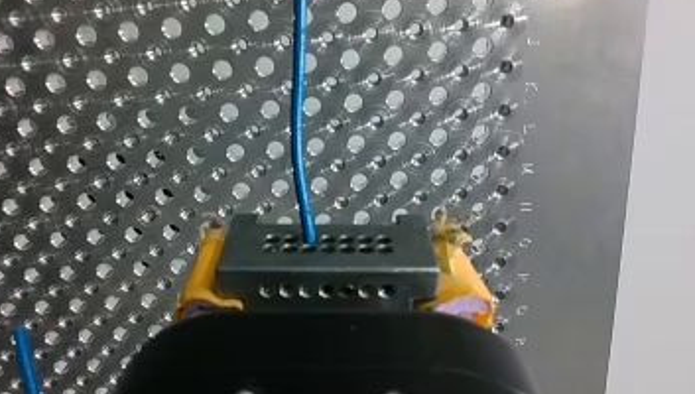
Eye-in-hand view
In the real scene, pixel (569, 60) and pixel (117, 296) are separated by 262 mm, point to point.
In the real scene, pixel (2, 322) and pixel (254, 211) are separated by 162 mm, point to point.
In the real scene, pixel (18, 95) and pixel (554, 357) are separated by 313 mm, point to point.
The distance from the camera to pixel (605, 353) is 335 mm.
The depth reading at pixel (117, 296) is 321 mm.
